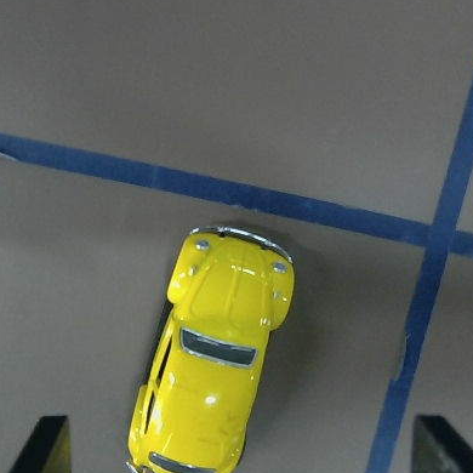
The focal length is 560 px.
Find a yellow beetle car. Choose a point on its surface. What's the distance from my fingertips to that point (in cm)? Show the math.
Where the fingertips would meet: at (237, 429), depth ≈ 16.0 cm
Yellow beetle car: at (229, 292), depth ≈ 21.0 cm
Forward = object depth − fingertip depth = 21.0 − 16.0 = 5.0 cm
Right of the fingertips ≈ 0.1 cm
Down from the fingertips ≈ -3.3 cm
Total distance = √(forward² + right² + down²) = √(5.0² + 0.1² + (-3.3)²) = 6.0 cm
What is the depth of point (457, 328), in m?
0.240
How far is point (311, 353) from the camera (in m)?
0.244
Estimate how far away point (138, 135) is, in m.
0.230
